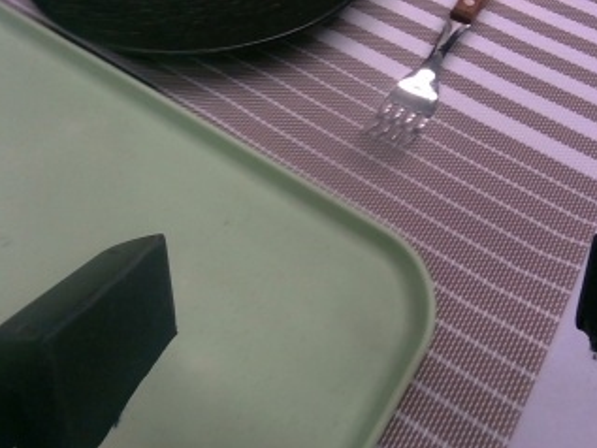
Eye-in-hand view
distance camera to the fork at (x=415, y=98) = 202 mm.
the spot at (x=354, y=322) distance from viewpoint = 156 mm.
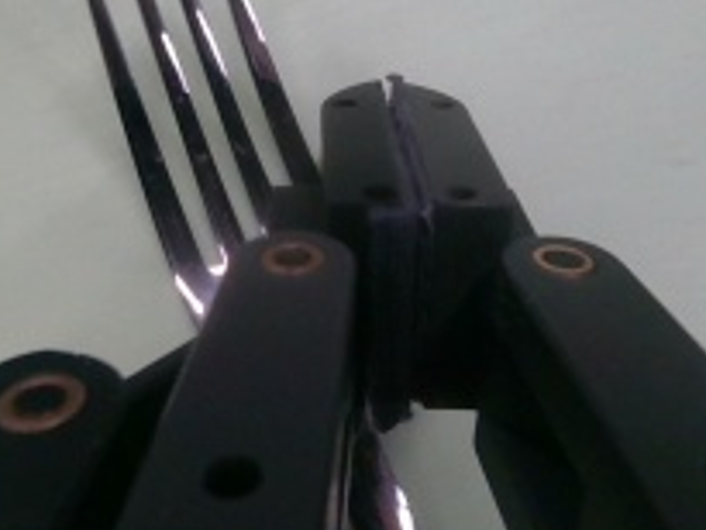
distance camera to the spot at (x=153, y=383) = 66 mm.
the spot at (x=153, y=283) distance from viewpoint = 100 mm.
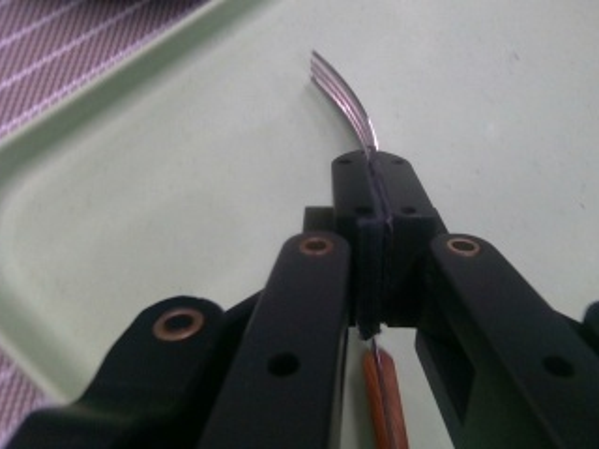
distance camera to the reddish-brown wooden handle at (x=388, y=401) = 132 mm.
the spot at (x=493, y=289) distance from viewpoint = 65 mm.
